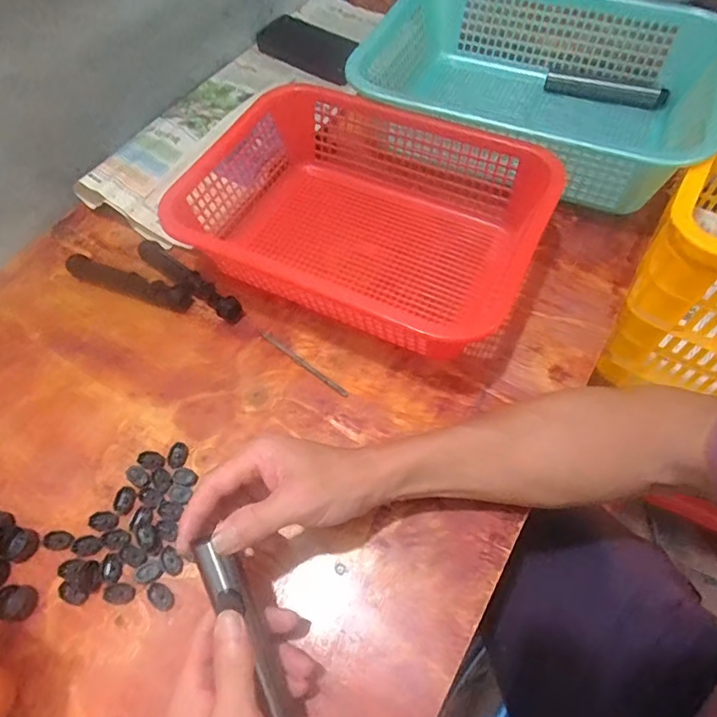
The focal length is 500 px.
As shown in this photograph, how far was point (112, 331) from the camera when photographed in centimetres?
51.0

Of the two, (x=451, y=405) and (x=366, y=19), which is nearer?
(x=451, y=405)

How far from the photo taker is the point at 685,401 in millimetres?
359

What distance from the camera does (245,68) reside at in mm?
702

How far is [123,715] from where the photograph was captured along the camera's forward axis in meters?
0.347

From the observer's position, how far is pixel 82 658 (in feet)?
1.199

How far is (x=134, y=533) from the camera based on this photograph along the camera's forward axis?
40.2 cm

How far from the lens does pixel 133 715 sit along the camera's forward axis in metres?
0.347

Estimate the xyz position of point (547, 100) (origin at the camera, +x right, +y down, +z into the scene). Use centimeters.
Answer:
(25.7, -35.1, 67.7)

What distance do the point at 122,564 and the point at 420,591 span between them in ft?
0.769

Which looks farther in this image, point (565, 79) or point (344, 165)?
point (565, 79)

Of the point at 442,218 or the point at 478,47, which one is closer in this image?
the point at 442,218

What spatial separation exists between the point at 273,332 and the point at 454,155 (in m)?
0.267

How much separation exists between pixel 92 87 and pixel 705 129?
0.788 m

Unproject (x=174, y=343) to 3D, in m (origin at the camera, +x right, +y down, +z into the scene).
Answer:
(-0.184, -0.015, 0.498)

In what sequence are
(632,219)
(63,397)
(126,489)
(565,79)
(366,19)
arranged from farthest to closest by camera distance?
1. (366,19)
2. (565,79)
3. (632,219)
4. (63,397)
5. (126,489)

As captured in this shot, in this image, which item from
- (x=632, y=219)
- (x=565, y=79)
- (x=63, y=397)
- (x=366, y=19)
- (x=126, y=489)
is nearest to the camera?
(x=126, y=489)

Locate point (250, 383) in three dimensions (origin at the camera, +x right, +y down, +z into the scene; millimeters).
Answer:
(-103, 24, 475)

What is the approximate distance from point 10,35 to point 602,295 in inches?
24.44

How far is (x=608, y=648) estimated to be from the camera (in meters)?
0.452

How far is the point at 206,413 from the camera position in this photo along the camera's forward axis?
0.460 meters

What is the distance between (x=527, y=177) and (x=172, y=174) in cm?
39.6

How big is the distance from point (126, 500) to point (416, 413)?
10.22 inches
